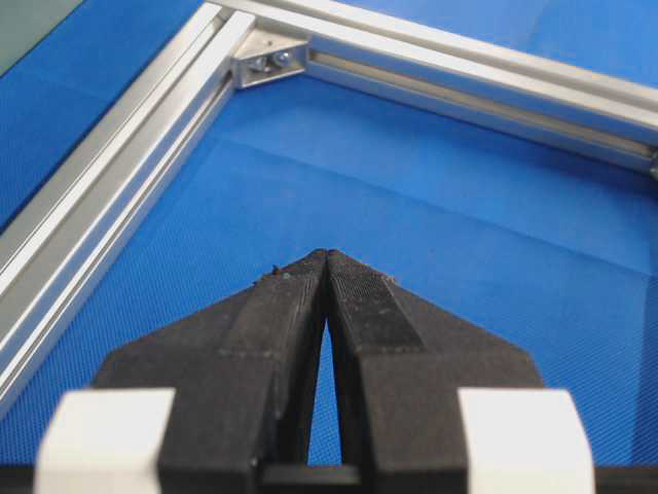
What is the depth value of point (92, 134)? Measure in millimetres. 281 mm.
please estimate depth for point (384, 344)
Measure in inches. 3.3 in.
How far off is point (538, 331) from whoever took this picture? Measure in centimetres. 26.1 cm.
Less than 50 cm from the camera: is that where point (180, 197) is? Yes.
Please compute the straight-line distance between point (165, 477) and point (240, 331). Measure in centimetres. 3.0 cm.
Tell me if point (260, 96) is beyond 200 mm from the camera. Yes.
